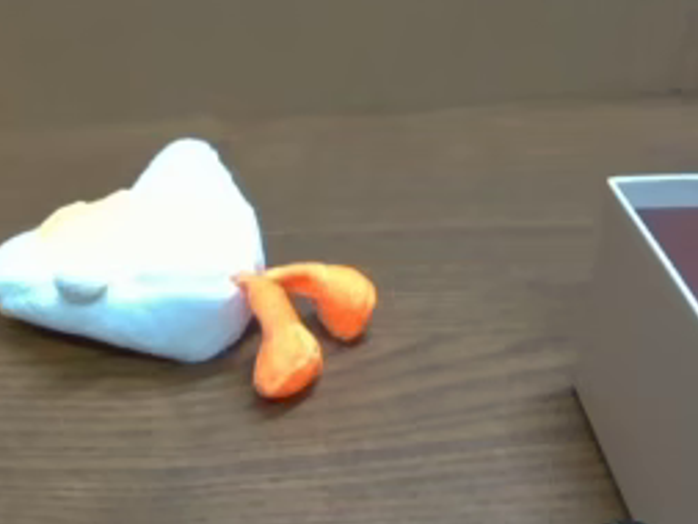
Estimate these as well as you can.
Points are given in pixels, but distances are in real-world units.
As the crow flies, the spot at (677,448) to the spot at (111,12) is 43 centimeters.
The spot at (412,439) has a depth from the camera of 35 centimeters.
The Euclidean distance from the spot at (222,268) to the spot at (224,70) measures 27 centimeters.
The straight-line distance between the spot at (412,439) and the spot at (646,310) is 10 centimeters.
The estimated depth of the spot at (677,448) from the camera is 28 centimeters.
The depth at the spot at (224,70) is 59 centimeters.
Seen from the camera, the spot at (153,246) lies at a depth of 35 centimeters.
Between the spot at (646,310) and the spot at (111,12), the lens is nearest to the spot at (646,310).
